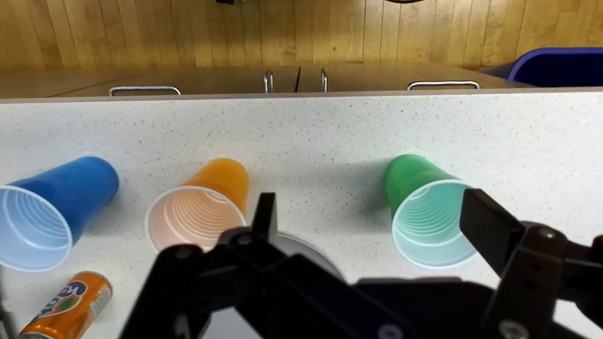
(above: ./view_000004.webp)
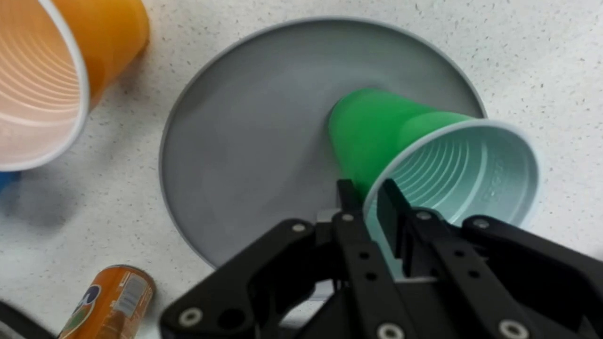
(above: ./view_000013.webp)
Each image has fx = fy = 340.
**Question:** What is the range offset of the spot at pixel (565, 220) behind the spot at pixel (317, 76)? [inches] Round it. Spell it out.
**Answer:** Three inches

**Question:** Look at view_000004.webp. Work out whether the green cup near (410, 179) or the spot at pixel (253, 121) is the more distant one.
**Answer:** The spot at pixel (253, 121)

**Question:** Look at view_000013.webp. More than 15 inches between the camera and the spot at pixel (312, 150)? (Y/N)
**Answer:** N

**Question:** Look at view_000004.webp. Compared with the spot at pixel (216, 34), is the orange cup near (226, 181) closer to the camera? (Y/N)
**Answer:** Y

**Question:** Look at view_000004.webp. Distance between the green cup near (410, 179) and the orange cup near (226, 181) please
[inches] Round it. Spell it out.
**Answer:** Seven inches

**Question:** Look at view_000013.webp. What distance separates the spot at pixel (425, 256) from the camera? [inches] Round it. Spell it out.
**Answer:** Four inches

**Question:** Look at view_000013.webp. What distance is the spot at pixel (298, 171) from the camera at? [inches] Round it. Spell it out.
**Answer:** Eleven inches

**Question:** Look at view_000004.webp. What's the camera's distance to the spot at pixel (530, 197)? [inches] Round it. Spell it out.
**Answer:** Seventeen inches

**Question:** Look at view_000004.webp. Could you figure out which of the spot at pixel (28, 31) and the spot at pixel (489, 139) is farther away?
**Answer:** The spot at pixel (28, 31)

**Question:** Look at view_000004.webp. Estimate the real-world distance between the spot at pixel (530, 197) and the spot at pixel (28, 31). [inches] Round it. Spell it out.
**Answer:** Sixty inches

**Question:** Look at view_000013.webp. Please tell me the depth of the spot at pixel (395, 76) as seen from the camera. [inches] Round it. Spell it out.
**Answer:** Ten inches

